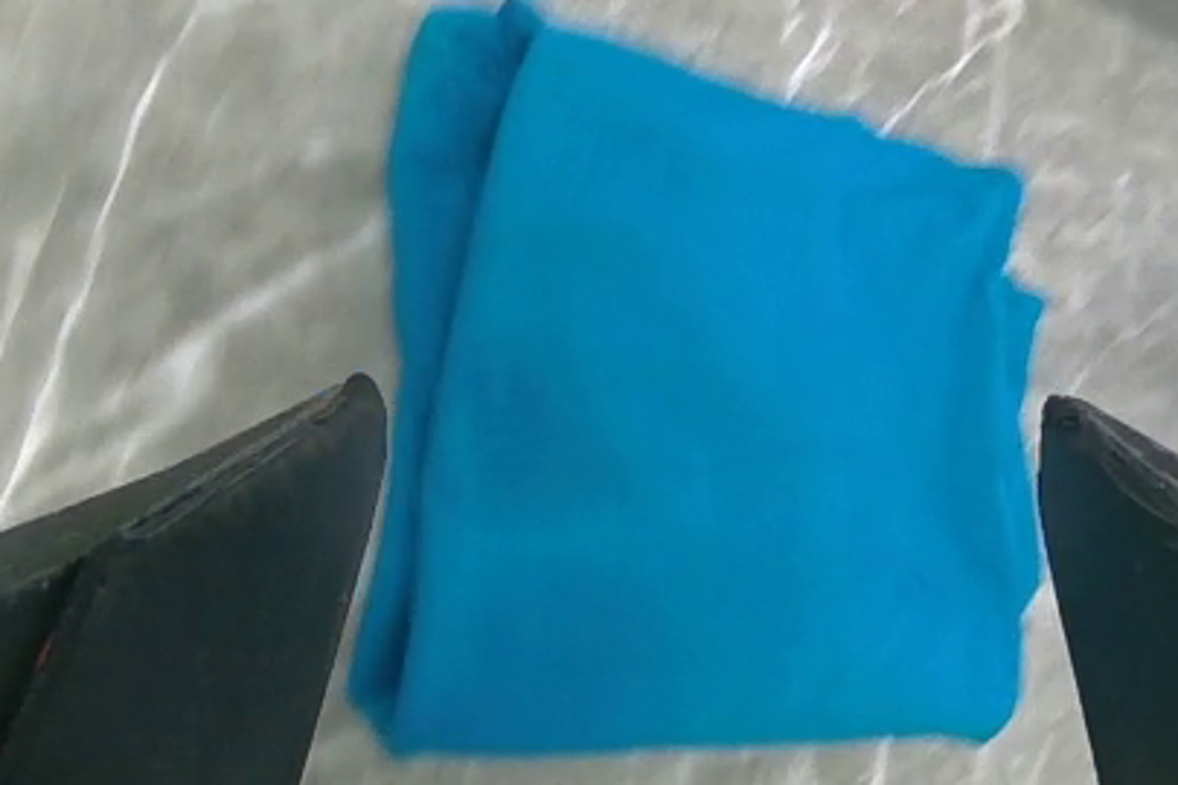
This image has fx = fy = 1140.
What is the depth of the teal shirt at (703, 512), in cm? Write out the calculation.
Physical span ≈ 19.5 cm
Endpoints: (686, 747), (736, 88)
Apparent span = √((736 − 686)² + (747 − 88)²) = 661 px
Depth = focal length × physical span ÷ apparent span = 1140 × 19.5 ÷ 661 = 33.6 cm
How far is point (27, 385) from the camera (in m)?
0.25
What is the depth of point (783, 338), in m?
0.36
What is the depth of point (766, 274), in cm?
36.1
